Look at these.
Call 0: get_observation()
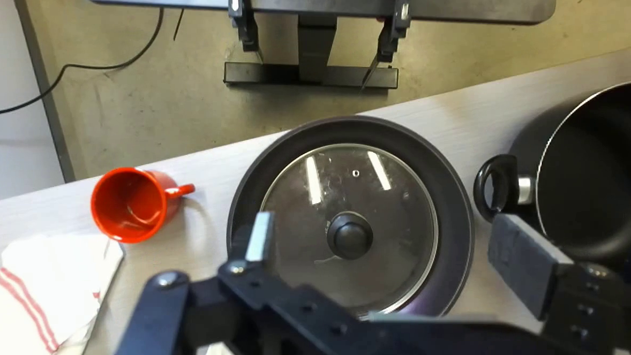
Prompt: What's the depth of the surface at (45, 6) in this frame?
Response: about 4.9 ft

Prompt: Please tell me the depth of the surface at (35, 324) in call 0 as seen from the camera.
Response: about 1.7 ft

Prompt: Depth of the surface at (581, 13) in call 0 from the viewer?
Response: about 4.9 ft

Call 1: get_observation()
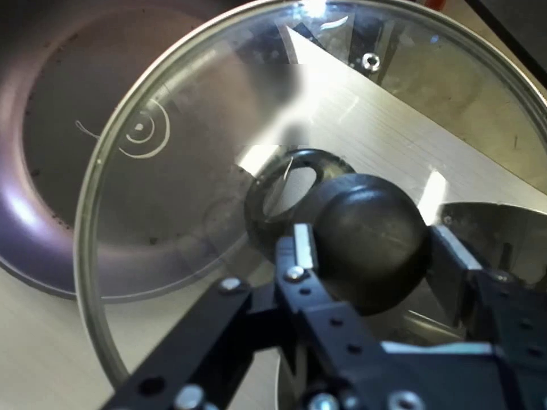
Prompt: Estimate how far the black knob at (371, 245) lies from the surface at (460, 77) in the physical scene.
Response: about 0.4 ft

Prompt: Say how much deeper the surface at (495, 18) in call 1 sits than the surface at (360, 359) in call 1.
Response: about 0.8 ft

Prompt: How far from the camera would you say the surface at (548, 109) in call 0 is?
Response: about 1.8 ft

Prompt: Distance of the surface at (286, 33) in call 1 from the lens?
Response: about 0.7 ft

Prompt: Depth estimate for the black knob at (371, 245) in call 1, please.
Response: about 0.5 ft

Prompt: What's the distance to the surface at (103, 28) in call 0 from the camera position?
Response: about 4.9 ft

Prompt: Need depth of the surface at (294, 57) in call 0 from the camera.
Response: about 4.8 ft

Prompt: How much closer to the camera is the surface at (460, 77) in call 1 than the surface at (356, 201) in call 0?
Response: 1.1 ft

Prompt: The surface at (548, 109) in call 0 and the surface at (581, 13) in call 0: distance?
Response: about 4.1 ft

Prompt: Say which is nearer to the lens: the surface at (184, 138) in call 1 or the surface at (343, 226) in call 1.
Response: the surface at (343, 226) in call 1

